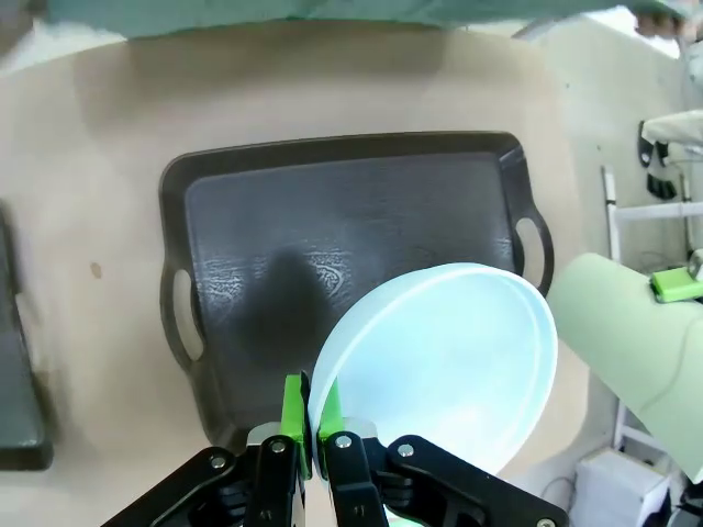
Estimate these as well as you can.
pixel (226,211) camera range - 0.363 m
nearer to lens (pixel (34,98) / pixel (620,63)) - Pixel (34,98)
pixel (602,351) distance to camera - 0.189 m
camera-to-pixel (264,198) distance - 0.371 m
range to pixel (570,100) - 1.544 m
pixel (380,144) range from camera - 0.383 m
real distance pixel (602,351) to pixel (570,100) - 1.850 m
